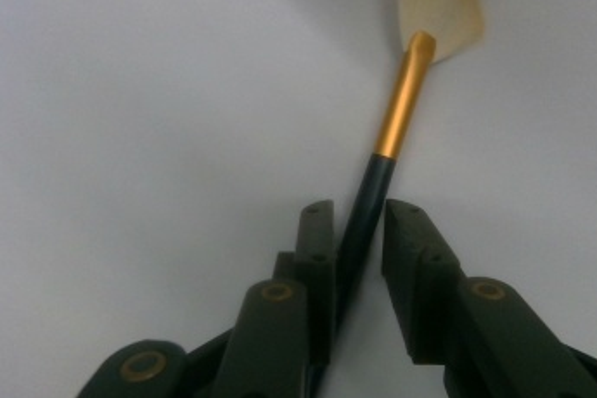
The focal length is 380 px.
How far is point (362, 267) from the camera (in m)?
0.093
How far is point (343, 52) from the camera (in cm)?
10.9
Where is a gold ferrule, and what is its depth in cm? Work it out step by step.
Location: (421, 51)
Edges: (383, 154), (426, 33)
Span in pixels = √((426 - 383)² + (154 - 33)²) = 128 px
True span ≈ 3.6 cm
Depth = focal length × true span / span in pixels = 380 × 3.6 / 128 = 10.7 cm
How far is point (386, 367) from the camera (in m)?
0.112
